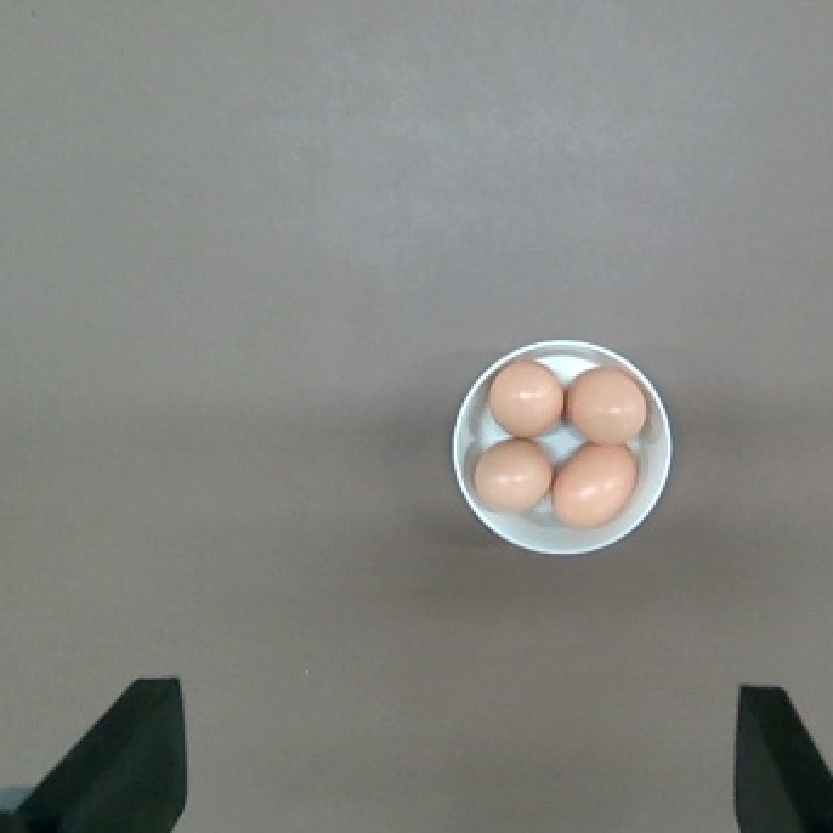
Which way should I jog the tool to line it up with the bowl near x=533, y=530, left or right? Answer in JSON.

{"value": "right"}

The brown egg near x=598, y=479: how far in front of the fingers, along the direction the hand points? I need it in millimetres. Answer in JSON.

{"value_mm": 347}

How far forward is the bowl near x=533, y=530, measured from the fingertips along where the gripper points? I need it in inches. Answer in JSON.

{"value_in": 14.1}

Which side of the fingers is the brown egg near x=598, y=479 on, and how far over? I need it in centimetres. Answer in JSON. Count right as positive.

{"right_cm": 5.1}

